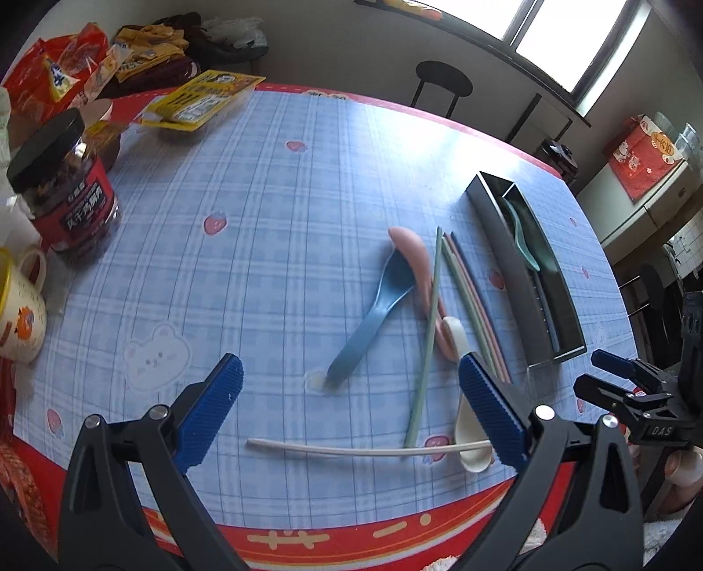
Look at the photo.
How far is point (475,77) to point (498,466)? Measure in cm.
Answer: Just about 145.0 cm.
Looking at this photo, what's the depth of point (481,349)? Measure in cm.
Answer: The depth is 25.0 cm.
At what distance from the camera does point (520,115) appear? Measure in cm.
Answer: I'd estimate 108.0 cm.
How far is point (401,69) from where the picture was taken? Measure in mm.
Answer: It's about 915 mm away.
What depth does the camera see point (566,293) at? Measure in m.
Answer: 0.275 m from the camera.
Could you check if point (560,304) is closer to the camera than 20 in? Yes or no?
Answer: yes
